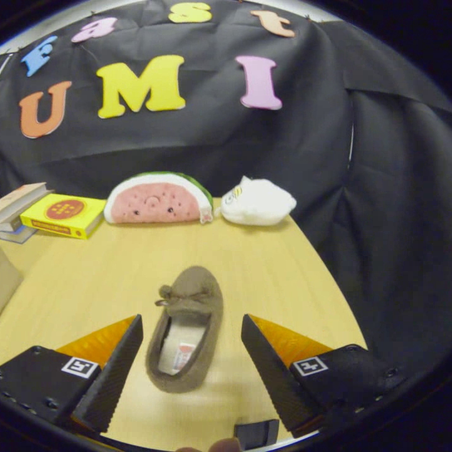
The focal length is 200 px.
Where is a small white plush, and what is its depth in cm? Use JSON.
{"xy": [257, 204], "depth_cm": 49.5}
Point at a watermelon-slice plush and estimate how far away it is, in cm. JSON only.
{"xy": [162, 196], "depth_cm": 51.2}
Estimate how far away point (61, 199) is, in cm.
58.3
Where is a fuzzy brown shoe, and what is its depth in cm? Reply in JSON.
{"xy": [188, 349], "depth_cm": 21.2}
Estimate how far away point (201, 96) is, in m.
0.598
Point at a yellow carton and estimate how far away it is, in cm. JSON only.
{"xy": [68, 215], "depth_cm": 51.2}
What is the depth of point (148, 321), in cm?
28.0
